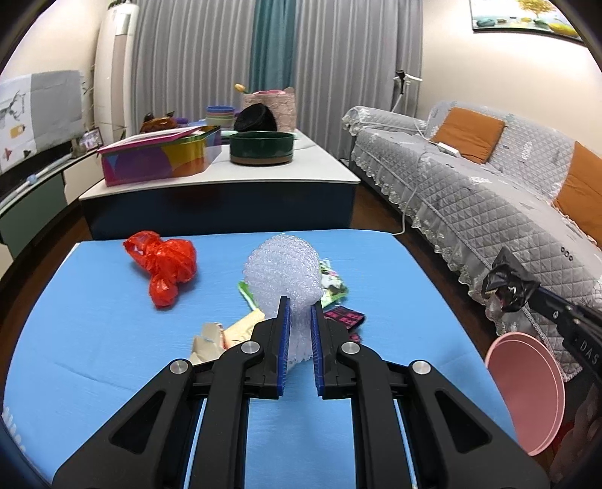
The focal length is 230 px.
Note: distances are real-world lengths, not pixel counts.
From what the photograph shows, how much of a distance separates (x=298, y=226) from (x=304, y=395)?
11.90 inches

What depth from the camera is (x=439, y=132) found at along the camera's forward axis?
1.291 meters

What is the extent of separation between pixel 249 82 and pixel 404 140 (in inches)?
56.73

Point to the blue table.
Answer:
(94, 320)

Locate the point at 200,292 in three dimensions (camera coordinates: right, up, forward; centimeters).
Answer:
(-13.7, -6.4, 28.8)

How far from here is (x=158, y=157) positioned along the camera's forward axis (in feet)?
1.129

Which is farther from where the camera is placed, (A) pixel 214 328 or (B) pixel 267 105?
(B) pixel 267 105

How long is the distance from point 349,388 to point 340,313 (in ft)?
0.671

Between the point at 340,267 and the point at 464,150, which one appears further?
the point at 464,150

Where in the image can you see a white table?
(225,173)

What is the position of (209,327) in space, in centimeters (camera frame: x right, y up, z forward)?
(-8.8, -7.9, 19.9)

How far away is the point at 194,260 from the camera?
290 mm

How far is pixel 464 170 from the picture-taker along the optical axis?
0.718 metres

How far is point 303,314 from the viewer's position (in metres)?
0.128

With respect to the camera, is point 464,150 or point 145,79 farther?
point 145,79

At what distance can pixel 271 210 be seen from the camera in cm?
40.7

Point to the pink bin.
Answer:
(527, 391)

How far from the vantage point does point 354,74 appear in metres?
1.739

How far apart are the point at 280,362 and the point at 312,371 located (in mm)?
165

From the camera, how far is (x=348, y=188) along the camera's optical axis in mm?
411

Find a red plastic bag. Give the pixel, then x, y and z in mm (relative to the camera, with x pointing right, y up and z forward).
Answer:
(163, 267), at (-169, -27, 247)
